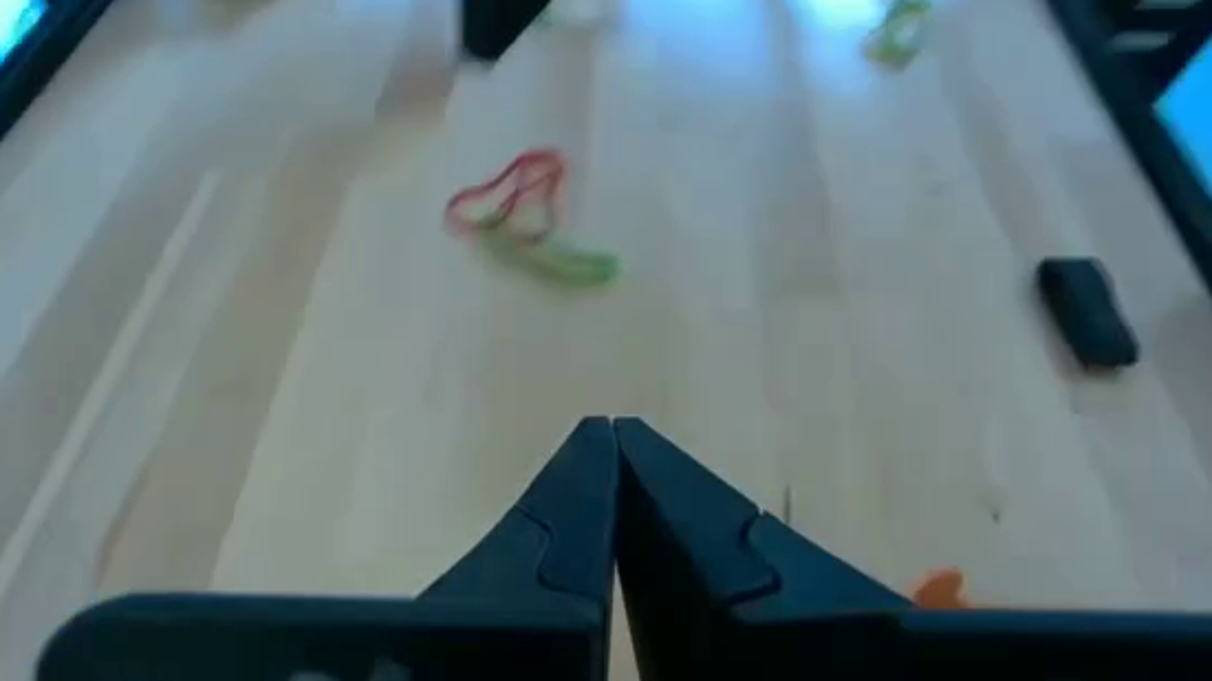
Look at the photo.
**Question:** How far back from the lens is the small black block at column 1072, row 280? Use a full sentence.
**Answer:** In this image, the depth of the small black block at column 1072, row 280 is roughly 13.9 in.

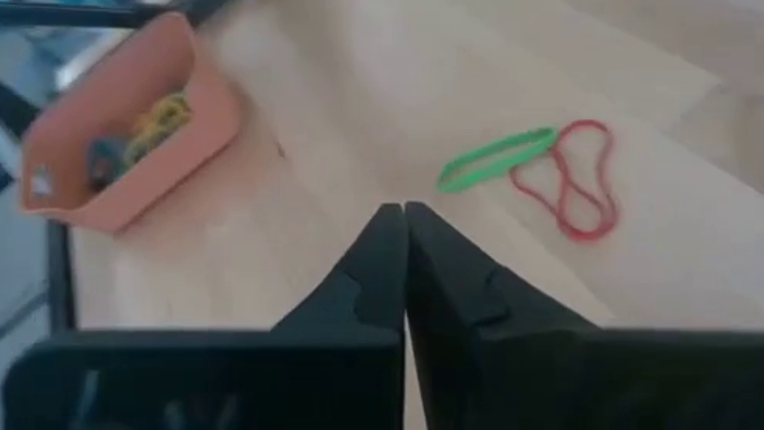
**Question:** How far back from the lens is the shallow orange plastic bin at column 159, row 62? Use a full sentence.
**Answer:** In this image, the depth of the shallow orange plastic bin at column 159, row 62 is roughly 20.4 in.

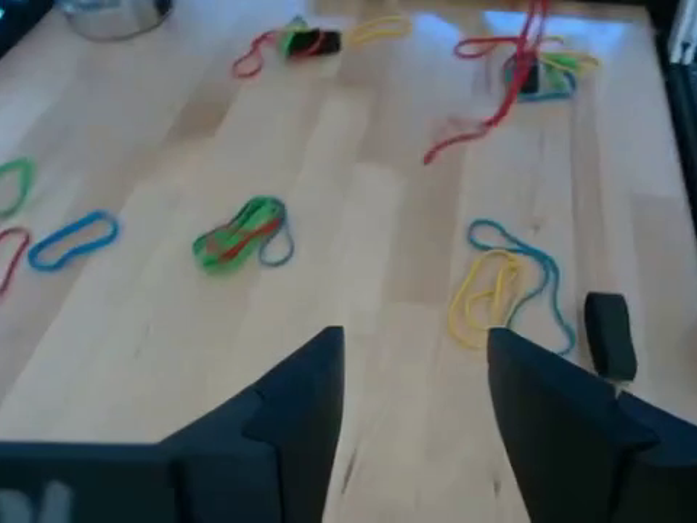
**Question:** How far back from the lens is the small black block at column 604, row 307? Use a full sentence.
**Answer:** In this image, the depth of the small black block at column 604, row 307 is roughly 12.6 in.

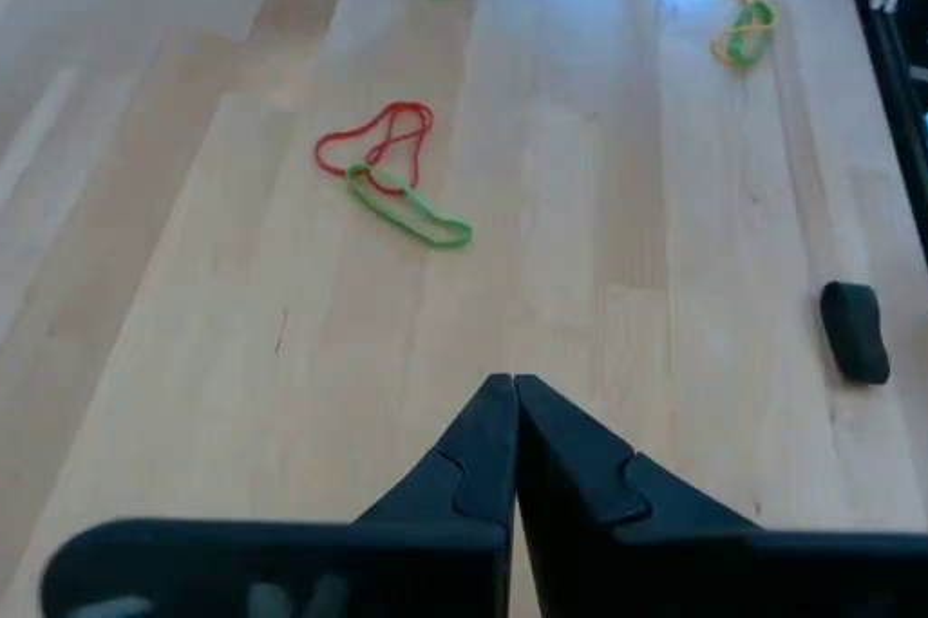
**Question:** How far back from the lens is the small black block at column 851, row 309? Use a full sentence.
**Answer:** In this image, the depth of the small black block at column 851, row 309 is roughly 13.3 in.

